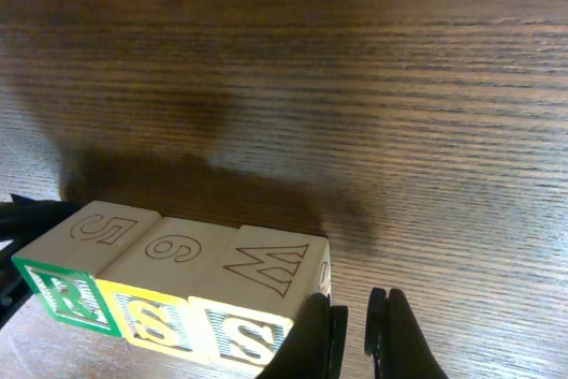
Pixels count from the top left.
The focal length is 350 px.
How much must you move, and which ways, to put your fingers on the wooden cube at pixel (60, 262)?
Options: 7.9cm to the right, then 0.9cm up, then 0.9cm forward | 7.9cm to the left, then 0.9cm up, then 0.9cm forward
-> 7.9cm to the left, then 0.9cm up, then 0.9cm forward
